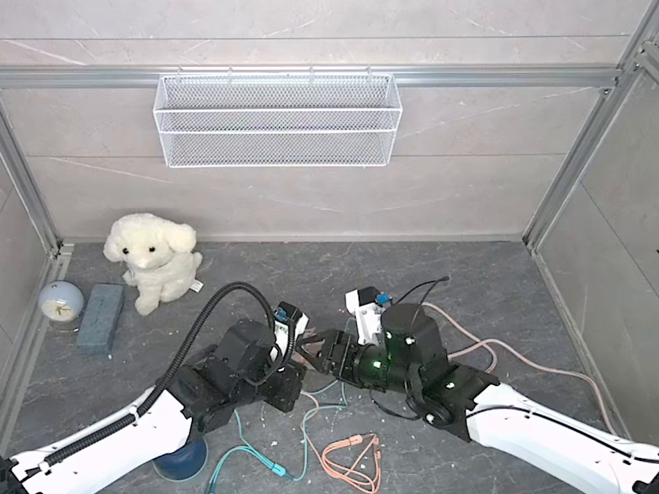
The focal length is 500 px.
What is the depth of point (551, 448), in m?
0.506
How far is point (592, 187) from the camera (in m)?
1.070
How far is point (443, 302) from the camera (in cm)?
111.7
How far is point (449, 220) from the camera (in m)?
1.231
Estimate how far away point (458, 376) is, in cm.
62.5
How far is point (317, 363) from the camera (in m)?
0.725
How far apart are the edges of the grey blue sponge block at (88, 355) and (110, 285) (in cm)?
16.1
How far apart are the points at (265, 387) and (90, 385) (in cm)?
45.8
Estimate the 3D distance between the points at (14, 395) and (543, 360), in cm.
106.3
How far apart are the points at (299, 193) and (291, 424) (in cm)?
52.2
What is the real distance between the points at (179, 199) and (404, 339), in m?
0.725
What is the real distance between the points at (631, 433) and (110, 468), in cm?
99.0
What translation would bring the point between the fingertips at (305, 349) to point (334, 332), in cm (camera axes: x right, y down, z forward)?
3.5, -3.4, -8.2
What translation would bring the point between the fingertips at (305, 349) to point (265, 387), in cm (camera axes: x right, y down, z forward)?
-6.3, 3.8, -11.1
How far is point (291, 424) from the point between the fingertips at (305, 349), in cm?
20.3
